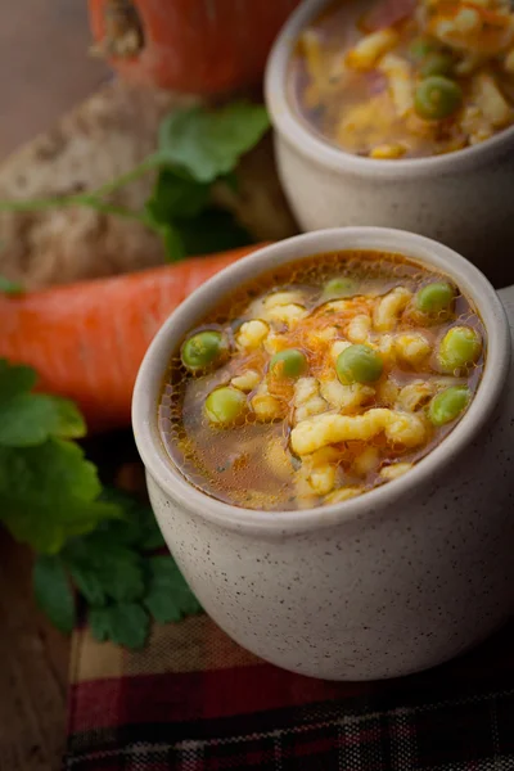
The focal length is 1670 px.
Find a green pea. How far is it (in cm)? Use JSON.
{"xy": [359, 365], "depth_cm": 35.1}
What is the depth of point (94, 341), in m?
0.492
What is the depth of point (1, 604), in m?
0.447
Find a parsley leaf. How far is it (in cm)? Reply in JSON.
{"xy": [211, 138], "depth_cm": 49.9}
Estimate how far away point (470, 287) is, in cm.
36.3
